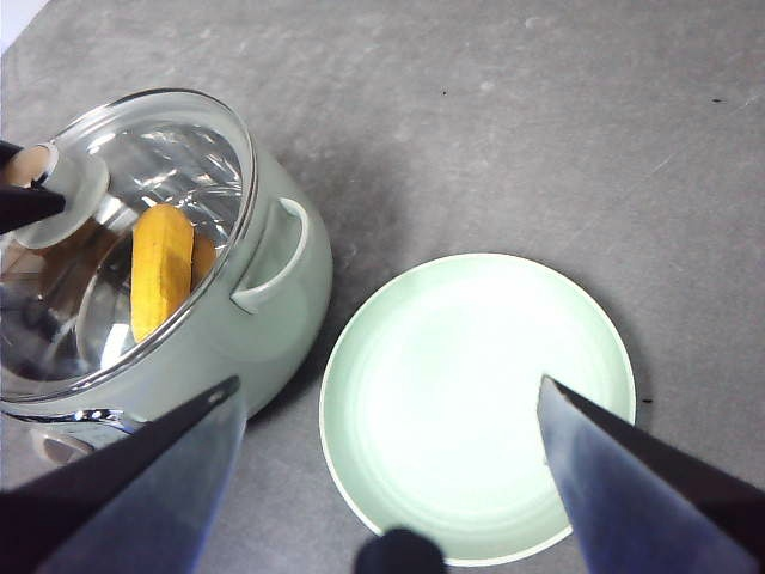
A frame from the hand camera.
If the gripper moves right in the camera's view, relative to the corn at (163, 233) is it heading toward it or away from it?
away from it
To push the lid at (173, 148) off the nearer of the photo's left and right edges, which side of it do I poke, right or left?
right
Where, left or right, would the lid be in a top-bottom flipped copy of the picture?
left
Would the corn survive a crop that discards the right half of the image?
yes
